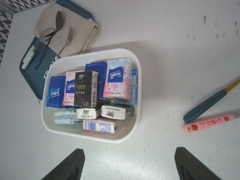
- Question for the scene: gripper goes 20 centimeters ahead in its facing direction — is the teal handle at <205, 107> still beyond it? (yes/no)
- no
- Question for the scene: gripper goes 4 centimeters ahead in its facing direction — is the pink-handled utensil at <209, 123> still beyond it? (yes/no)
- yes
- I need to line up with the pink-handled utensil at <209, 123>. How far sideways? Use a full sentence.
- Lining my fingers up with the pink-handled utensil at <209, 123> takes a sideways move of 15.2 centimeters to the right.
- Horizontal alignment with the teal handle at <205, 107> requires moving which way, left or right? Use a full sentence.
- Relative to the end effector, the teal handle at <205, 107> falls on the right.
